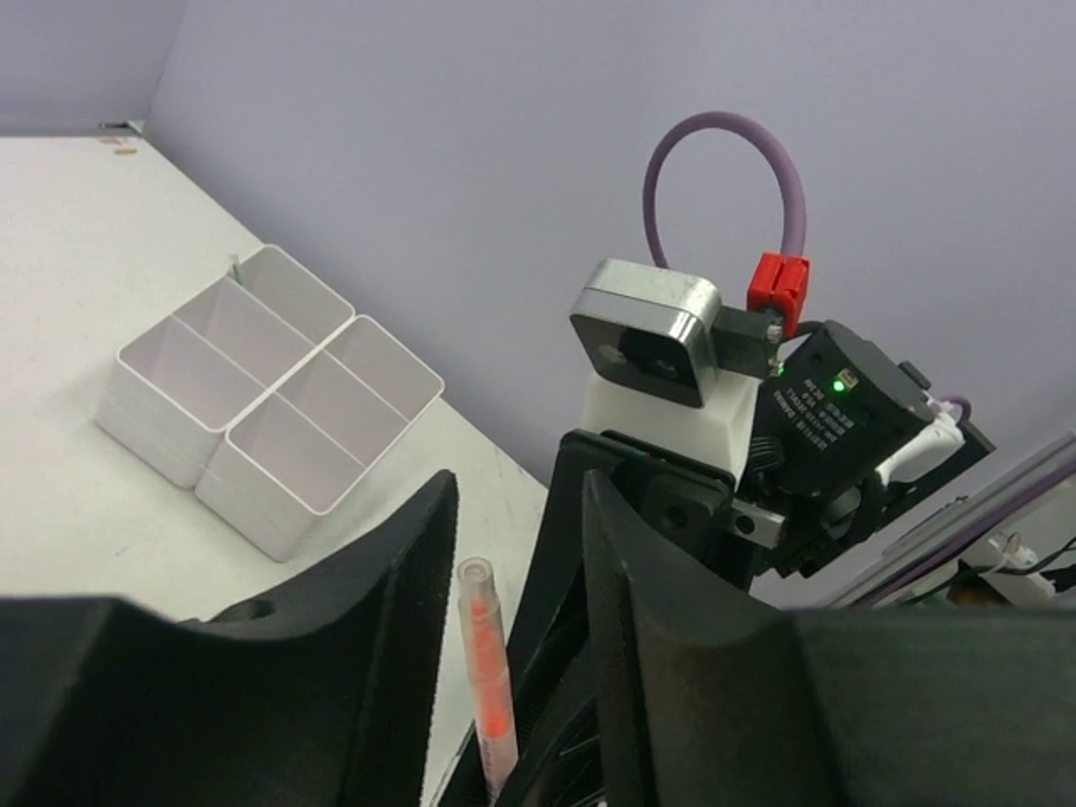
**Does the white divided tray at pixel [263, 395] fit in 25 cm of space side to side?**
Yes

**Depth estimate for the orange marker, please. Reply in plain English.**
Around 18 cm.

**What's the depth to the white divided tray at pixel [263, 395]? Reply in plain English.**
About 49 cm from the camera.

